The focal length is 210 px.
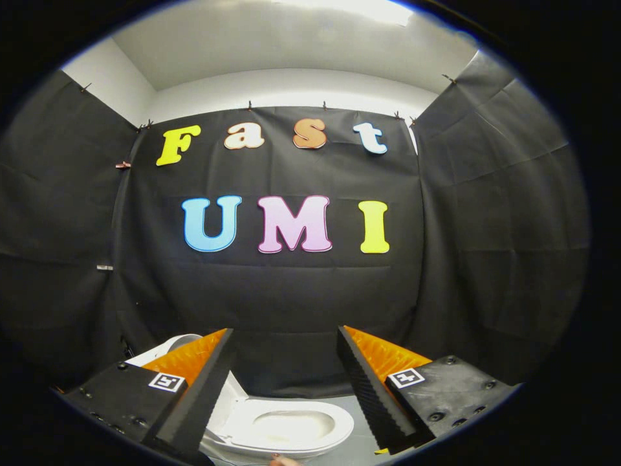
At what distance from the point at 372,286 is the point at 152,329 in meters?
1.314

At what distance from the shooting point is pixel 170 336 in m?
0.882

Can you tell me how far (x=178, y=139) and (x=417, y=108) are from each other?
7.083 feet

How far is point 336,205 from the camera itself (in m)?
1.141

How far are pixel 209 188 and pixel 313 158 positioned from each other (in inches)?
25.42

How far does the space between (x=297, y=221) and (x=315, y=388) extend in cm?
109.5

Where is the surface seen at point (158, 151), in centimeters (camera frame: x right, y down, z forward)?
(-101.2, -66.7, 107.7)

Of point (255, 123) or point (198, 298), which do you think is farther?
point (255, 123)

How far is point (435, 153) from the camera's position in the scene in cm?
115.7

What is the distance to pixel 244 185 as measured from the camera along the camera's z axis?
3.627ft

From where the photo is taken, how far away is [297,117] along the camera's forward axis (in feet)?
4.300

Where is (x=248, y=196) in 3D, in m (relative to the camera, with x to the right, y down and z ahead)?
(-0.327, -0.228, 1.089)

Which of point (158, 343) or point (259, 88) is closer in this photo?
point (158, 343)

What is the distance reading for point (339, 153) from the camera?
126.8 centimetres

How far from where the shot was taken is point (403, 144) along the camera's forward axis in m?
1.364

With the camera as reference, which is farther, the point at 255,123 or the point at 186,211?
the point at 255,123

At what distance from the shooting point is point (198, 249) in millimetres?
966
